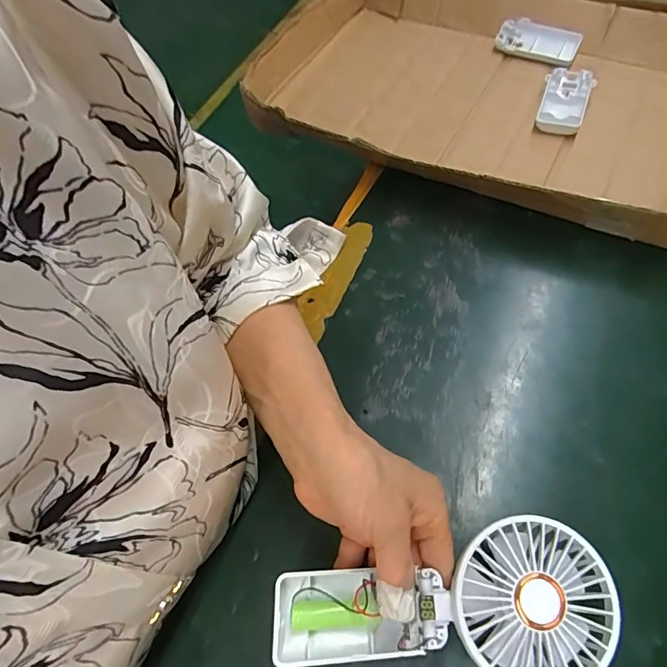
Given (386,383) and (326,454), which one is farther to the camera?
(386,383)

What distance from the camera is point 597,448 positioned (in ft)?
0.980

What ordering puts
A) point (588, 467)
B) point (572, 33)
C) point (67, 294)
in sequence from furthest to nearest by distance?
point (572, 33) → point (588, 467) → point (67, 294)

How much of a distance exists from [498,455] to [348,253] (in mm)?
222

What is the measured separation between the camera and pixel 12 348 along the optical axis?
0.165 m

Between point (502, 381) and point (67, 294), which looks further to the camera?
point (502, 381)

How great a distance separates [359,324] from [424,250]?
96mm

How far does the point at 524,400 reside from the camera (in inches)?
12.86

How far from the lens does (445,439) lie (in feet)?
1.052

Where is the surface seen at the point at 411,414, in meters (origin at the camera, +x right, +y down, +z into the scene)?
(0.060, 0.061, 0.336)

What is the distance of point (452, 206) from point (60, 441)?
37.8 centimetres

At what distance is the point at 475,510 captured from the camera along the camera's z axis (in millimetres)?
289

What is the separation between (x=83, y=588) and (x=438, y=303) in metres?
0.296

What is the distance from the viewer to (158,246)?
20.7cm

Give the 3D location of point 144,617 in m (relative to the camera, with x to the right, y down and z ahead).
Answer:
(-0.090, 0.139, 0.230)

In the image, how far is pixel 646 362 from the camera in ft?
1.076

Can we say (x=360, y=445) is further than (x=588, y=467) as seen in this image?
No

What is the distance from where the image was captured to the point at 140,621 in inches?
9.02

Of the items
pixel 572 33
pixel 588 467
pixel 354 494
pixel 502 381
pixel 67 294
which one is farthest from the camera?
pixel 572 33

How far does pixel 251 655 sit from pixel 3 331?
22.9 cm

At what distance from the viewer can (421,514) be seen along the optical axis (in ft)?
0.808

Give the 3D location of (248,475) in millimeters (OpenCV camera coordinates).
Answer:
(-53, 95, 307)

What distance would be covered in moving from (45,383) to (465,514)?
9.48 inches
